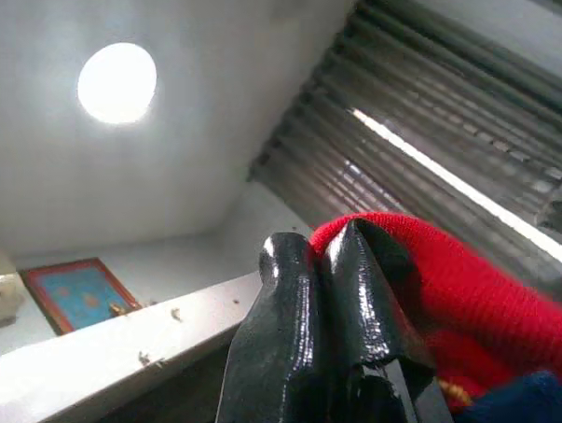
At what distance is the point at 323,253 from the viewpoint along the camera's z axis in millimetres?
88

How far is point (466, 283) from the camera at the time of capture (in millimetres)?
92

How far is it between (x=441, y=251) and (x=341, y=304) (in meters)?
0.04

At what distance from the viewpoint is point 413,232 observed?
101mm

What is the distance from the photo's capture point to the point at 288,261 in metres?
0.08

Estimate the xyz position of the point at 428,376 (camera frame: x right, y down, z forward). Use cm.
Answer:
(2.4, 2.7, 6.2)

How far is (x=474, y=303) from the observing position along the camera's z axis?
0.09 m

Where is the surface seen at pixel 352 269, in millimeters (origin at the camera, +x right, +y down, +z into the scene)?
(14, 11, 73)

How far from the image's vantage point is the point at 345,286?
0.233 feet

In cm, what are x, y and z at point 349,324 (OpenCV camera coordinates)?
(1.2, 1.9, 6.5)

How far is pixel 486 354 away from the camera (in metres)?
0.08

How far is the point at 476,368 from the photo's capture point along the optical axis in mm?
83

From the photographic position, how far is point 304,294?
0.224ft
